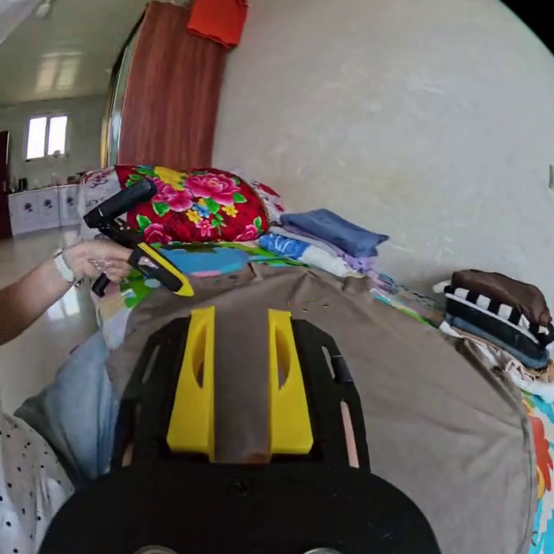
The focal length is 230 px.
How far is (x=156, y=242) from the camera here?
26.75 inches

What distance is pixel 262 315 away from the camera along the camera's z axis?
1.347 ft

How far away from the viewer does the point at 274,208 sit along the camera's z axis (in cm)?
109.6

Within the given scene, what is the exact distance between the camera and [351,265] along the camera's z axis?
0.79 meters

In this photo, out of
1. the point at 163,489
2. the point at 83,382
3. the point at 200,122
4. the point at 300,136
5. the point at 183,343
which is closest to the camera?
the point at 163,489

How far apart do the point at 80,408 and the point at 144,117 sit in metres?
1.47

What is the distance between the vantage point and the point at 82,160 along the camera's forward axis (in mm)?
2743

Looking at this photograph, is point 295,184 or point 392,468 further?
point 295,184

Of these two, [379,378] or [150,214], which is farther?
[150,214]

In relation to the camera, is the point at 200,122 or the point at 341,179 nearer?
the point at 341,179

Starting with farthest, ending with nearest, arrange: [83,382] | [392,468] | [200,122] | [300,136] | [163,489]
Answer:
[200,122], [300,136], [83,382], [392,468], [163,489]

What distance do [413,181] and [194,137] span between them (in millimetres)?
1296

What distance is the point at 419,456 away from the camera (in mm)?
176

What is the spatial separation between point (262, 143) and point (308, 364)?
1.41m

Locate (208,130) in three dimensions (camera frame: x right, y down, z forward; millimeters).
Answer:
(-424, -1024, 1371)

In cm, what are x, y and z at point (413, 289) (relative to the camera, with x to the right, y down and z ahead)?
(56.4, 3.4, 86.1)

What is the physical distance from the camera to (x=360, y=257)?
787 millimetres

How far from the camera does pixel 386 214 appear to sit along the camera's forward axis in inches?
35.25

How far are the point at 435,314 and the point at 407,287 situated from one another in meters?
0.23

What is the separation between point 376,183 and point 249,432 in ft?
3.29

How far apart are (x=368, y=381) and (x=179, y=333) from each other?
0.29 metres

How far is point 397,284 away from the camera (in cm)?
89.3

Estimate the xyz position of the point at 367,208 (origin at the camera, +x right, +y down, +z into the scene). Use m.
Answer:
(0.393, -0.298, 0.944)
